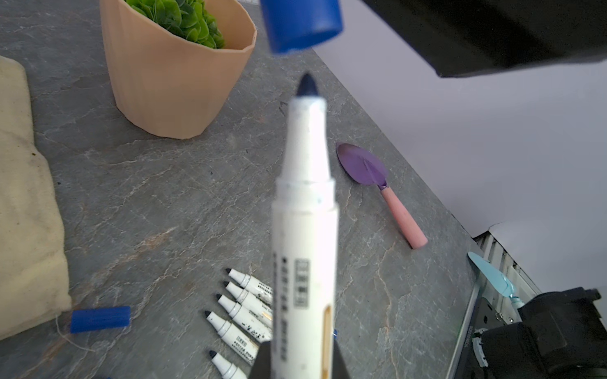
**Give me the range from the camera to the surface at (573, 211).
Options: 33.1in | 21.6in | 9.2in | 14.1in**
21.6in

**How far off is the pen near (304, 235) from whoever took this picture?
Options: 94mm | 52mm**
52mm

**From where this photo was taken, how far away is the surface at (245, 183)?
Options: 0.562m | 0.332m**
0.332m

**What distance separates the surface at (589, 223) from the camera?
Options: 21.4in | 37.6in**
21.4in

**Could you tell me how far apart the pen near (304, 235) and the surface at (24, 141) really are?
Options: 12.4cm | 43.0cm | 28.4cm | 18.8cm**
28.4cm

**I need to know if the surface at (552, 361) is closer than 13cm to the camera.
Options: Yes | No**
No

